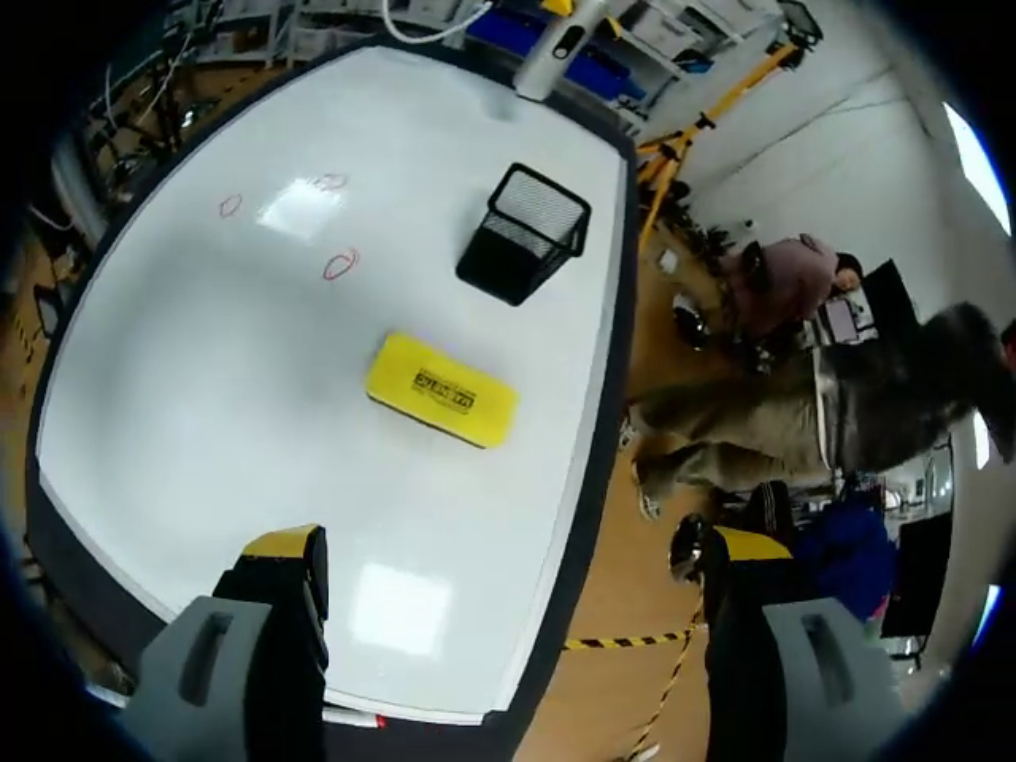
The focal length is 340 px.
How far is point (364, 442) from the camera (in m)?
0.227
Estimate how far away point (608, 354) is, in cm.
35.2
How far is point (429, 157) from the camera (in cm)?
32.0
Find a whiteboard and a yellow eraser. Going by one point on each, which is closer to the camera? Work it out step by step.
Whiteboard: pixel (265, 313), depth ≈ 21.1 cm
Yellow eraser: pixel (461, 400), depth ≈ 24.1 cm
Depths: 21.1 < 24.1
Closer: whiteboard
